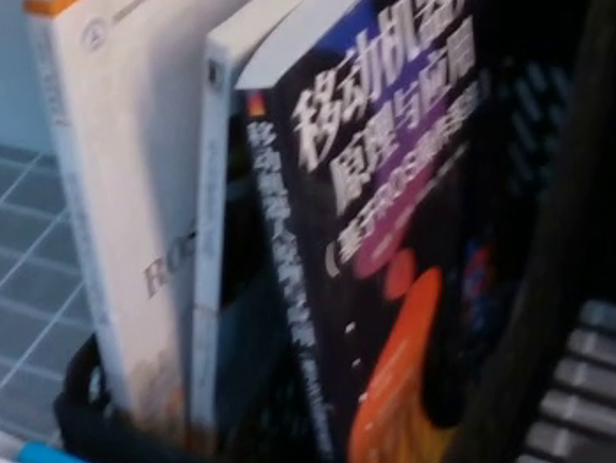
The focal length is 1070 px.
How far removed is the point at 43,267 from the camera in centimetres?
63.7

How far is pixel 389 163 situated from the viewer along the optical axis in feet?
1.436

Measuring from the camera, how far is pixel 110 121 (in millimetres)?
404

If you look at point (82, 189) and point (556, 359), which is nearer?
point (82, 189)

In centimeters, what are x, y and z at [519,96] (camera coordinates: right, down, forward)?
(11.0, -7.1, 57.3)

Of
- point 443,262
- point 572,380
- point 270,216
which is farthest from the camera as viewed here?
point 572,380

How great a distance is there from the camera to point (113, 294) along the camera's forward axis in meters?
0.442

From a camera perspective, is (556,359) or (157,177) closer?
(157,177)

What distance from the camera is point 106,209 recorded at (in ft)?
1.375

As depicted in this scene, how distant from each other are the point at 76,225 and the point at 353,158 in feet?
0.366

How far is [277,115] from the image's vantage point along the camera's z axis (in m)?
0.362

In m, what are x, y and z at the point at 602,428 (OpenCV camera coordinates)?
(0.149, 0.101, 0.565)

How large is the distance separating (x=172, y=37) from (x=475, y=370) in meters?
0.246

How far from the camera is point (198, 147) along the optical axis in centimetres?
46.7

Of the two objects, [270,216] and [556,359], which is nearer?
[270,216]

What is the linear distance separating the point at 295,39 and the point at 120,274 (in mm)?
132

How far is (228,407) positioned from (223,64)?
0.197 meters

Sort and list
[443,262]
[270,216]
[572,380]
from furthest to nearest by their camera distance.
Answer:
[572,380], [443,262], [270,216]

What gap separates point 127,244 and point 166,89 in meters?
0.066

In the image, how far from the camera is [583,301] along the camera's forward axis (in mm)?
620

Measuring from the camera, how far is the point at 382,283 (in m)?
0.451

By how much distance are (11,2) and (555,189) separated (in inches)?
15.12

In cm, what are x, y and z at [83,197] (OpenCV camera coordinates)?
(-8.6, -1.3, 40.5)
